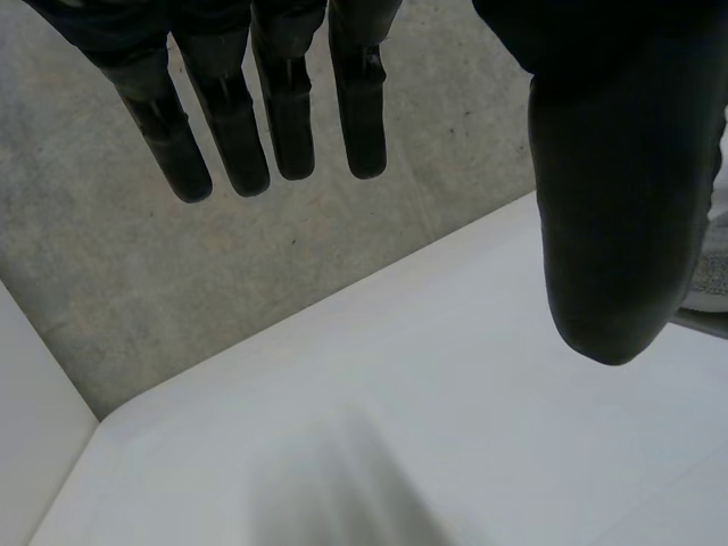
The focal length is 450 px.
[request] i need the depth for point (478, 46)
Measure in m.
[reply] In camera coordinates, point (478, 46) has a depth of 0.712 metres.
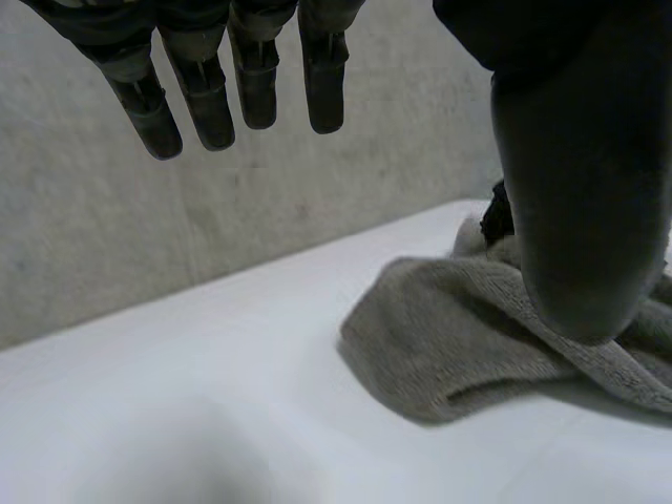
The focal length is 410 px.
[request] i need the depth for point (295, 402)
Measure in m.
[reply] In camera coordinates, point (295, 402) has a depth of 0.326 metres.
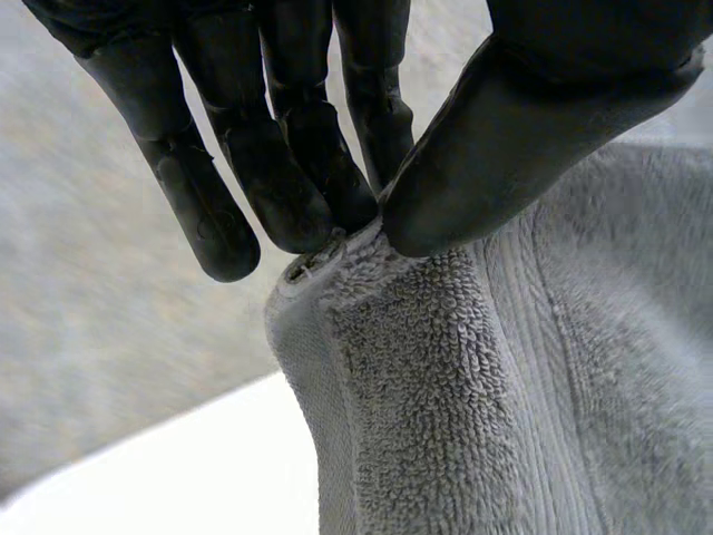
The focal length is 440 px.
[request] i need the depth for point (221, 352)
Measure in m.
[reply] In camera coordinates, point (221, 352) has a depth of 0.628 metres.
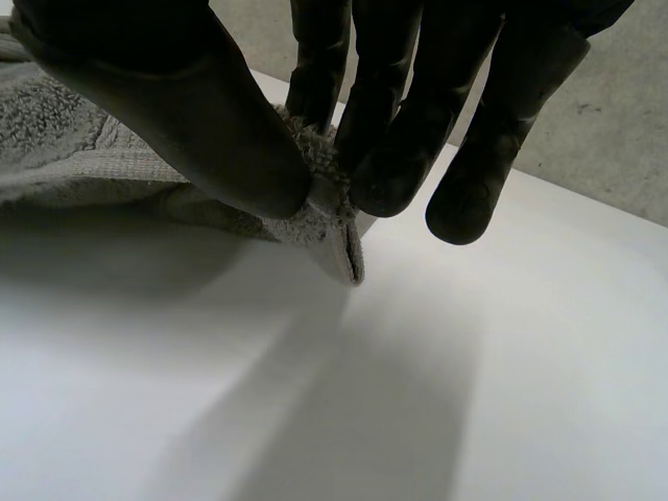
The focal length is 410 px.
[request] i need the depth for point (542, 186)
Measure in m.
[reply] In camera coordinates, point (542, 186) has a depth of 0.570 metres.
